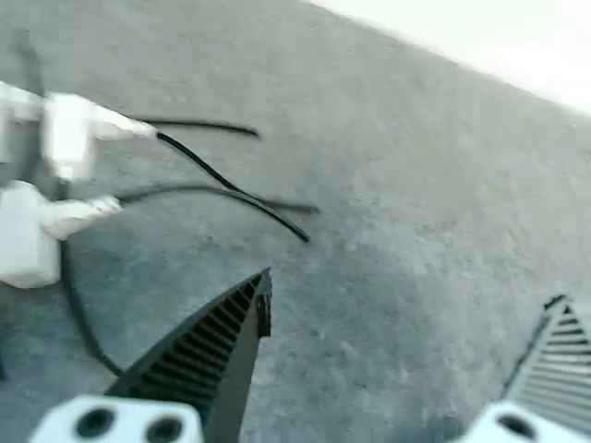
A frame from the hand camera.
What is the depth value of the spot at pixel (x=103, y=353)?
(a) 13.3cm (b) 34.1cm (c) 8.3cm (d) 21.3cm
(b) 34.1cm
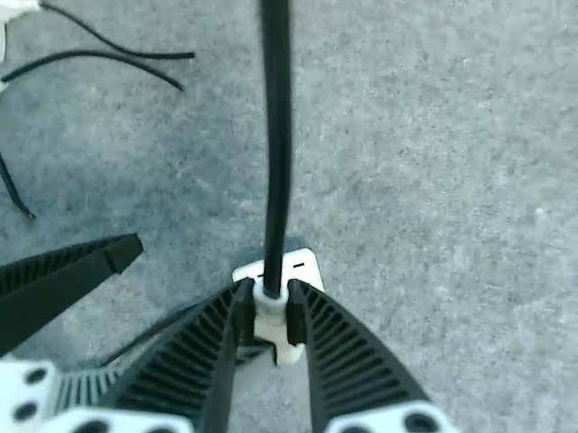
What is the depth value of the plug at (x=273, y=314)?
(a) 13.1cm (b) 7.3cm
(a) 13.1cm
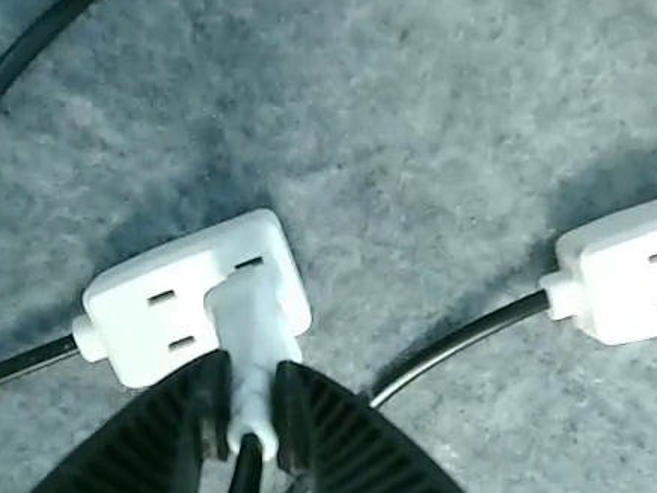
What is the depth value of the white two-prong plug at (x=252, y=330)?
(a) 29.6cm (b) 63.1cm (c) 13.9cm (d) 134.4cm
(c) 13.9cm
